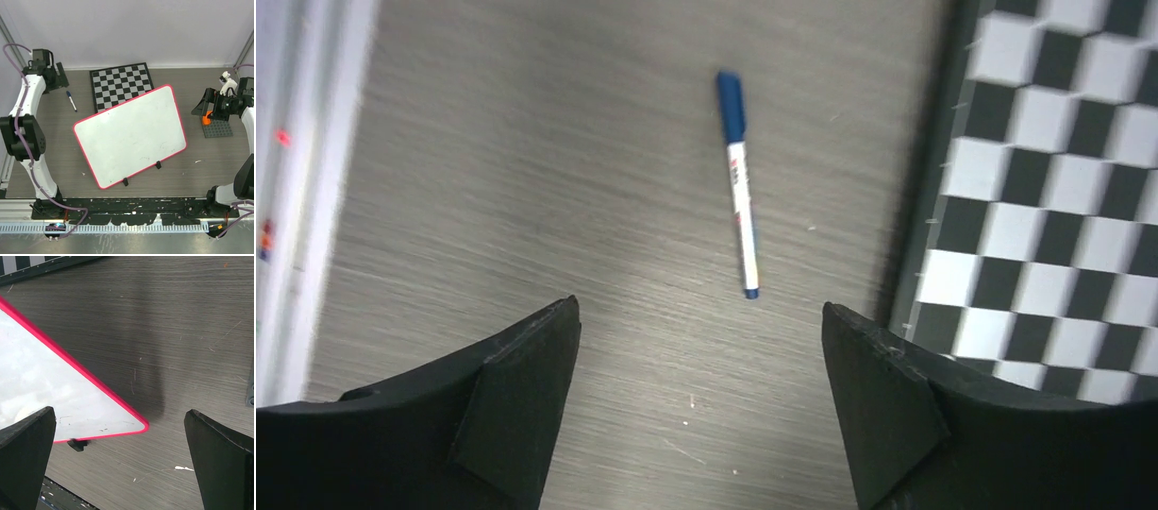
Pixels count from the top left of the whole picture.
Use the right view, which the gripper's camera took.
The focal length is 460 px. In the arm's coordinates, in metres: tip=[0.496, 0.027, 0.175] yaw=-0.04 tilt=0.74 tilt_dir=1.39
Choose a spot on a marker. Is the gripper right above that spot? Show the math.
Marker: pixel (740, 191)
Spot straight below the gripper: (673, 252)
Gap right in the image ≈ 0.041 m
Gap up in the image ≈ 0.039 m
Image right, in the arm's axes = (cos(yaw), sin(yaw)) = (cos(-0.04), sin(-0.04)) = (0.999, -0.040)
Image up, in the arm's axes = (-sin(yaw), cos(yaw)) = (0.040, 0.999)
Move = gap right * image right + gap up * image up = 0.041 * (0.999, -0.040) + 0.039 * (0.040, 0.999) = (0.043, 0.037) m
New position = tip + move = (0.496, 0.027) + (0.043, 0.037) = (0.539, 0.064) m
Distance to move = sqrt(0.043^2 + 0.037^2) = 0.057 m
Lined up (within 0.02 m)? 0.057 >= 0.02, so no
